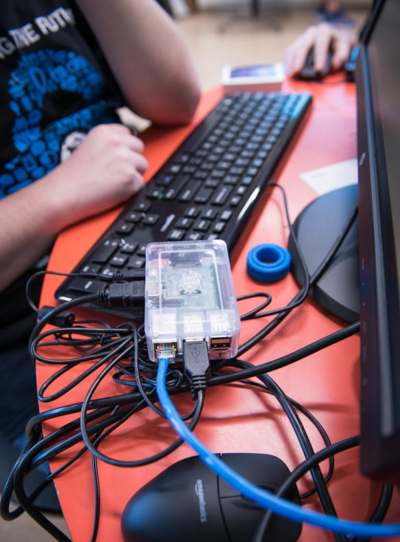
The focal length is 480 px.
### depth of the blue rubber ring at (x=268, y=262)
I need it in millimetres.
Around 466 millimetres.

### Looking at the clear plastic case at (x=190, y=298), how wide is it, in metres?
Around 0.071 metres.

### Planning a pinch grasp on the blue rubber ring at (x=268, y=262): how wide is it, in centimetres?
Around 4.1 centimetres.

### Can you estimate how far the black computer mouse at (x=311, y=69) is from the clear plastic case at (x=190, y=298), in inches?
Around 21.1 inches.

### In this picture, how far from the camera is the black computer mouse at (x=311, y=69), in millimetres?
Around 751 millimetres.

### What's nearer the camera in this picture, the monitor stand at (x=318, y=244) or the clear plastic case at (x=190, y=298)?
The clear plastic case.

